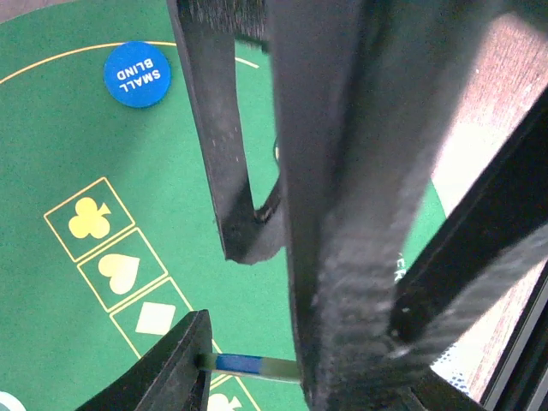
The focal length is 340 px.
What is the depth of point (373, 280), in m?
0.04
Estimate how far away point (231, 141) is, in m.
0.09
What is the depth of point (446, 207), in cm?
26.8
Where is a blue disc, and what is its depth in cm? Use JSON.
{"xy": [138, 72], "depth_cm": 24.8}
